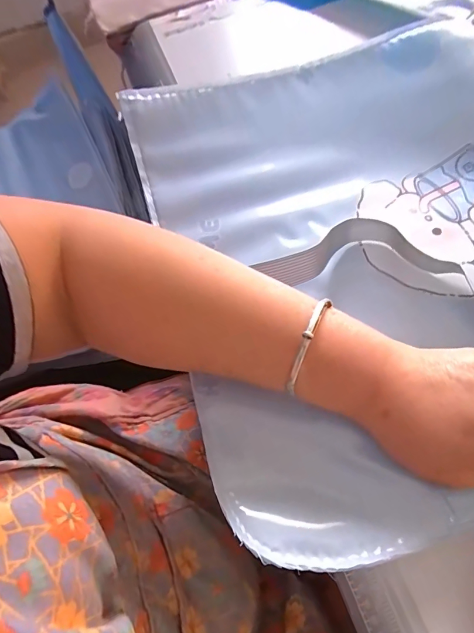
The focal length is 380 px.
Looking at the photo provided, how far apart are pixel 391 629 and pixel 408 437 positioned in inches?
4.88

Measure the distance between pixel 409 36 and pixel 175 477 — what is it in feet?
1.50

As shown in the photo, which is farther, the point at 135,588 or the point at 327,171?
the point at 327,171

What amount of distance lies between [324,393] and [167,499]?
196 millimetres

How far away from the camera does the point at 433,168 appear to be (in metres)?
0.33

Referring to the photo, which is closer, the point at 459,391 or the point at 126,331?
the point at 459,391

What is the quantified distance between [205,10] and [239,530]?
523 mm

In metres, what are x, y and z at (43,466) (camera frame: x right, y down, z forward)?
(-0.101, 0.085, 0.211)

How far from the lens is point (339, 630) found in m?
0.30

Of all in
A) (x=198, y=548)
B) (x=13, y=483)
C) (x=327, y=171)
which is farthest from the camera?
(x=327, y=171)

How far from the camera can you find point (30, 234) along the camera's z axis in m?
0.24

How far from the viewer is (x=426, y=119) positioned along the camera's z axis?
13.42 inches

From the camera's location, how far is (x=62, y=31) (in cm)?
80.5

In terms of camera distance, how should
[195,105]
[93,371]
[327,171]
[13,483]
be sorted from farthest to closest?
[93,371], [195,105], [327,171], [13,483]

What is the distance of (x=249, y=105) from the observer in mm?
389

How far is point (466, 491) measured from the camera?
0.21 metres

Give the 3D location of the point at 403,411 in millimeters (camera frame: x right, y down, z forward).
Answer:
(100, 58, 202)

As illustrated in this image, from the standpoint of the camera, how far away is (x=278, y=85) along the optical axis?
0.38 m

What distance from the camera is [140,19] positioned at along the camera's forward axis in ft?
1.65

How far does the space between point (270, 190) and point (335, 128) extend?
0.08 metres

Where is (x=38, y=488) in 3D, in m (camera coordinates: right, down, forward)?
(-0.100, 0.093, 0.201)

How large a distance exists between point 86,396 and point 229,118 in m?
0.31

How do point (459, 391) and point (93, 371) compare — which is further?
point (93, 371)
